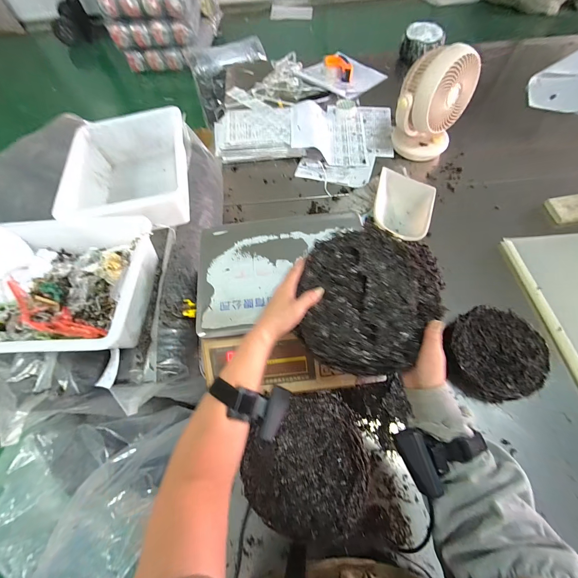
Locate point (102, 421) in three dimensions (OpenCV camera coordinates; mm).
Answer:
(-577, 408, 836)

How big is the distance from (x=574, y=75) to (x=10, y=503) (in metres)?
2.398

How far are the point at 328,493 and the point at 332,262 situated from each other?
385mm

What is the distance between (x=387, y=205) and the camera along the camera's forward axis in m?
0.843

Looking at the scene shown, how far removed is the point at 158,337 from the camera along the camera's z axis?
54.6cm

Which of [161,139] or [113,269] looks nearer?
[113,269]

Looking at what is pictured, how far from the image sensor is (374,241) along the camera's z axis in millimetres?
393

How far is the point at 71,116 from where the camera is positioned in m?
1.353

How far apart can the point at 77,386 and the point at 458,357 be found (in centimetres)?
81.9

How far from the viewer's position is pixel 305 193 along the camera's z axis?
94.0 cm

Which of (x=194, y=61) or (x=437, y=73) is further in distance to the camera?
(x=194, y=61)

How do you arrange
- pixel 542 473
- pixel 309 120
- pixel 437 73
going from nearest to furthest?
pixel 542 473
pixel 437 73
pixel 309 120

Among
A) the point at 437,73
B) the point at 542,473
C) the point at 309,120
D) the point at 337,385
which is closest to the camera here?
the point at 337,385

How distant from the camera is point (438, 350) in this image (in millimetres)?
354

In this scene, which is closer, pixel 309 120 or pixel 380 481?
pixel 380 481

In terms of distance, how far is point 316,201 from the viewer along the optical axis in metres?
0.918

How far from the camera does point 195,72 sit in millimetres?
1353

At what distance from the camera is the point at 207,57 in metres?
1.334

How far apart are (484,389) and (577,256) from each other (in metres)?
0.518

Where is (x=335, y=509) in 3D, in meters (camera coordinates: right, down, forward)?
(0.076, 0.361, 0.444)

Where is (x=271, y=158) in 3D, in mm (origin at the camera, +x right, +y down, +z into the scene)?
(-65, -492, 1025)

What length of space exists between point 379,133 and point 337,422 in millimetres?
1049

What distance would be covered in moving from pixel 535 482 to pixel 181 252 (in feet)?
3.186
